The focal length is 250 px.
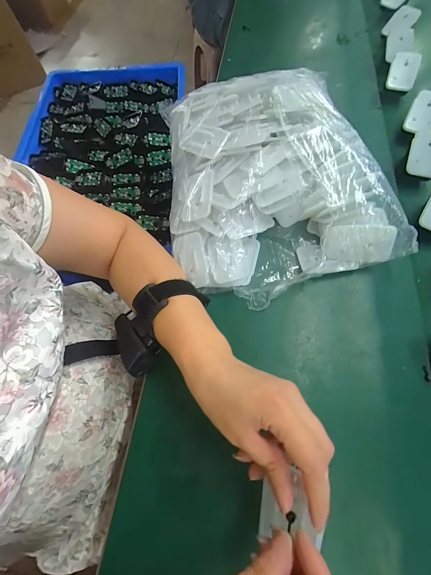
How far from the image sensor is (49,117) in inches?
24.79

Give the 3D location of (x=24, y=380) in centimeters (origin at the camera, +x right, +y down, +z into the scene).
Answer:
(-15.2, 7.4, 19.8)

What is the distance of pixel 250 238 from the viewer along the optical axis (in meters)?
0.327

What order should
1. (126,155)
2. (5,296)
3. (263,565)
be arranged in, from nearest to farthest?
(263,565) → (5,296) → (126,155)

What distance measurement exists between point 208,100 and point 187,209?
0.555 feet

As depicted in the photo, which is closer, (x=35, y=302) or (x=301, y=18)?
(x=35, y=302)

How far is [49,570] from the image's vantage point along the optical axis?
34.3 cm

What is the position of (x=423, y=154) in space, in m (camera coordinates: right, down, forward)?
(0.282, -0.179, 0.338)

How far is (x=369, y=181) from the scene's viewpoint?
271 mm

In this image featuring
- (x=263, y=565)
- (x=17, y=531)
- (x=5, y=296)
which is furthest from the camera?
(x=17, y=531)

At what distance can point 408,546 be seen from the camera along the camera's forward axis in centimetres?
21.2

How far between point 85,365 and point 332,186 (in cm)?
35.9

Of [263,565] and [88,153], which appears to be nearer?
[263,565]

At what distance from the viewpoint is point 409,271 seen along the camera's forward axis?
0.998 ft

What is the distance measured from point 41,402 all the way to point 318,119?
1.335ft

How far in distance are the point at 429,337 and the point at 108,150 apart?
0.684 m

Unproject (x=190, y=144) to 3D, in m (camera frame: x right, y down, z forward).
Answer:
(-0.033, -0.190, 0.332)

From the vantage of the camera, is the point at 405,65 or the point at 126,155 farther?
the point at 126,155

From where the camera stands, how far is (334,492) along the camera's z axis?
0.228 m

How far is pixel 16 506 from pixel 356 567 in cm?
31.8

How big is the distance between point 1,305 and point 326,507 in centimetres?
25.4

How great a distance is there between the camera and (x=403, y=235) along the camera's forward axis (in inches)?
10.46

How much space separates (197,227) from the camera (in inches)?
12.45
